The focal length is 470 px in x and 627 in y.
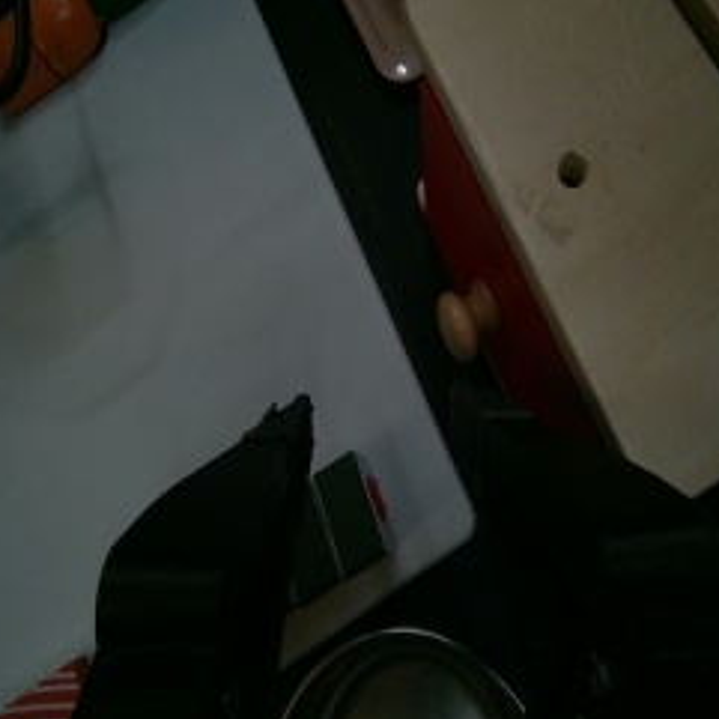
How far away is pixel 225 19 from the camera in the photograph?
305mm

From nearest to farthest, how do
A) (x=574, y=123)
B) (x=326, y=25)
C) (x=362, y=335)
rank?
(x=574, y=123) < (x=362, y=335) < (x=326, y=25)

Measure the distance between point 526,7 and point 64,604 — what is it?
30.2 centimetres

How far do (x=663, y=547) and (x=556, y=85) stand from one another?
4.38 inches

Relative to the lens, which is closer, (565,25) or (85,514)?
(565,25)

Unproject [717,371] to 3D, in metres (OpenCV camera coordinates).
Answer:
(0.094, 0.002, 0.122)

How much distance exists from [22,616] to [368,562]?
20.0cm

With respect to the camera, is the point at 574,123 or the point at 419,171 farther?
the point at 419,171

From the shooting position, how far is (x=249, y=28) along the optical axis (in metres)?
0.30

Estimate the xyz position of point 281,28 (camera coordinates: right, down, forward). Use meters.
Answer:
(-0.050, -0.160, 0.298)

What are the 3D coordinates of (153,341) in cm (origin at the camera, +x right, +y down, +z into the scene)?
(-12.0, -0.8, 27.3)

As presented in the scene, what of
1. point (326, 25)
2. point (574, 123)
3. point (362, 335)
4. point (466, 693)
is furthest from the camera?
point (326, 25)

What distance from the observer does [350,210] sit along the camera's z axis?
0.881ft

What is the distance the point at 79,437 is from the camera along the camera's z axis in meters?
0.27

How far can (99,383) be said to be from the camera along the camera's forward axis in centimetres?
27.4

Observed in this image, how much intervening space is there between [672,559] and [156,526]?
8.3 centimetres

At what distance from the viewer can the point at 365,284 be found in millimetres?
259

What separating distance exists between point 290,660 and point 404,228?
7.04 inches

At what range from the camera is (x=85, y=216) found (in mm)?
296

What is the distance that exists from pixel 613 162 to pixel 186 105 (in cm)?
25.9

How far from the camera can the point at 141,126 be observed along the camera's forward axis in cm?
30.1

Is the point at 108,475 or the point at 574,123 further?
the point at 108,475

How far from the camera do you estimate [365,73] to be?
0.28 meters
